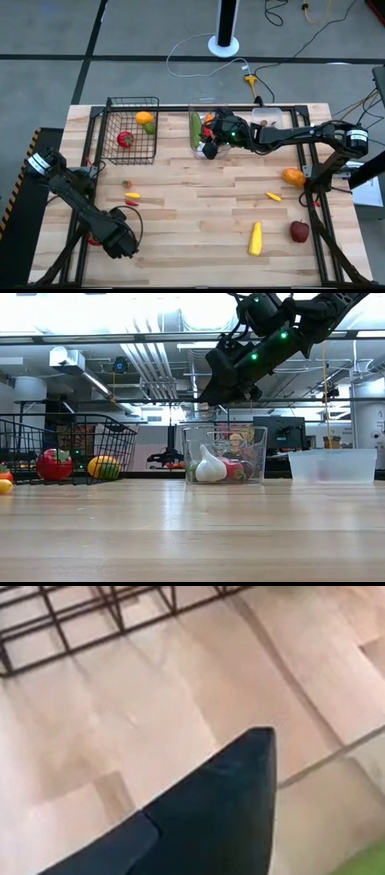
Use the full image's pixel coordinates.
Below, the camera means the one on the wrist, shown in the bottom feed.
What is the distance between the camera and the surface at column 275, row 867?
The depth of the surface at column 275, row 867 is 0.273 metres.

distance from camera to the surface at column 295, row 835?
The surface at column 295, row 835 has a depth from the camera of 0.279 metres.

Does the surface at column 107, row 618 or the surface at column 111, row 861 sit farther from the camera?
Of the surface at column 107, row 618 and the surface at column 111, row 861, the more remote from the camera is the surface at column 107, row 618.

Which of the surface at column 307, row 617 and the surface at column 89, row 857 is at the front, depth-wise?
Weighing the surface at column 307, row 617 against the surface at column 89, row 857 for camera distance, the nearer is the surface at column 89, row 857.

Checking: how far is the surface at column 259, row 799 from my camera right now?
Measured from the camera, the surface at column 259, row 799 is 0.089 metres away.

